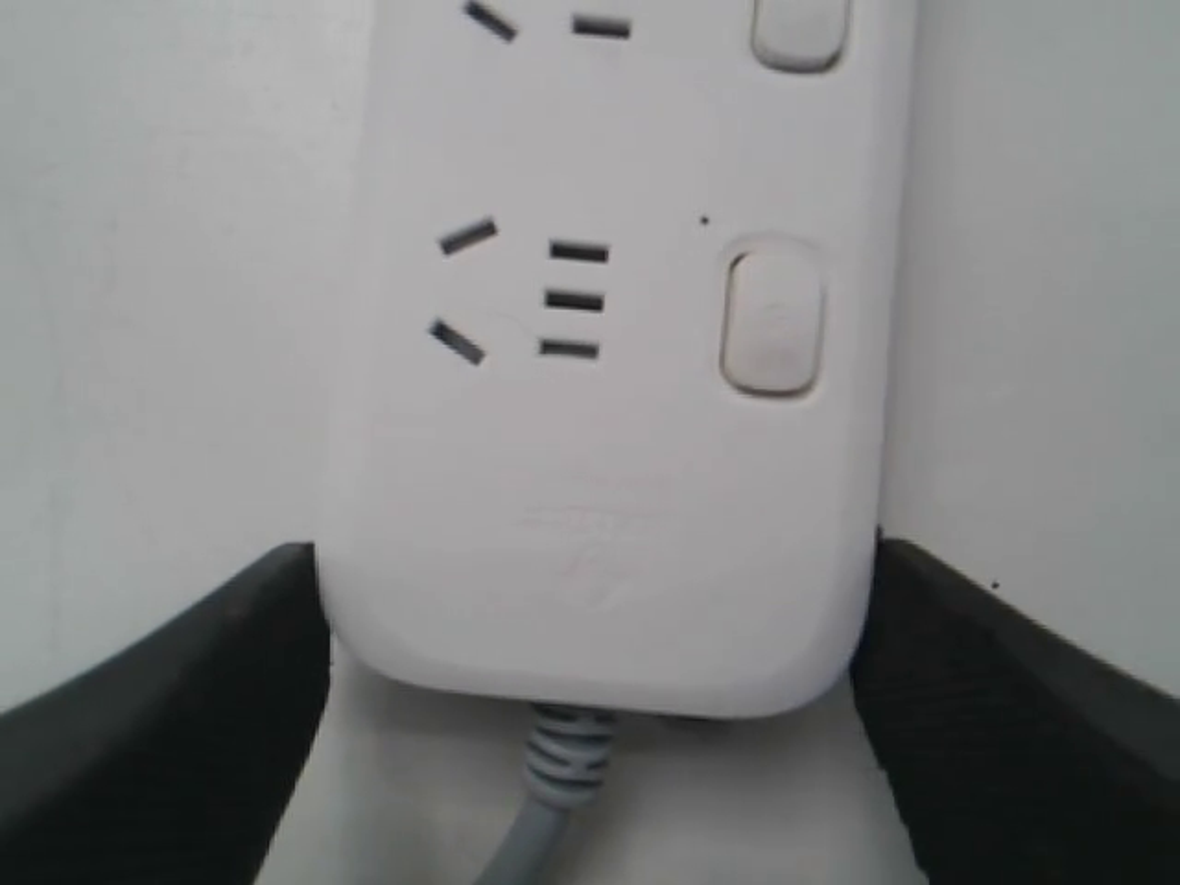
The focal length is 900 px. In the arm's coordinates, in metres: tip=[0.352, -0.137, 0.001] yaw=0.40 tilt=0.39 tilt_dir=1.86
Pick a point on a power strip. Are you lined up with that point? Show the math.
Power strip: pixel (611, 461)
Where the gripper would land: (599, 643)
Gap right in the picture ≈ 0.001 m
Gap up in the picture ≈ 0.023 m
Picture right, in the arm's axes = (cos(yaw), sin(yaw)) = (cos(0.40), sin(0.40)) = (0.921, 0.389)
Picture up, in the arm's axes = (-sin(yaw), cos(yaw)) = (-0.389, 0.921)
Move = gap right × picture right + gap up × picture up = 0.001 × (0.921, 0.389) + 0.023 × (-0.389, 0.921) = (-0.008, 0.022) m
Target = tip + move = (0.352, -0.137) + (-0.008, 0.022) = (0.344, -0.115) m
Distance to move = √((-0.008)² + 0.022²) = 0.023 m
Lined up (within 0.02 m)? 0.023 ≥ 0.02, so no
